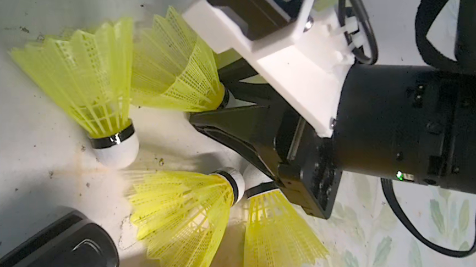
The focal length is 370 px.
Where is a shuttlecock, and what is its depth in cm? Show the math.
Position in the image: (78, 66)
Edge pixels: (70, 34), (100, 162)
Size in pixels = √((100 - 70)² + (162 - 34)²) = 131 px
True size ≈ 7.1 cm
Depth = focal length × true size / size in pixels = 370 × 7.1 / 131 = 20.1 cm
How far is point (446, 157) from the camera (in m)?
0.151
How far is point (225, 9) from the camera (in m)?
0.134
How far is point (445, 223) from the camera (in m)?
0.495
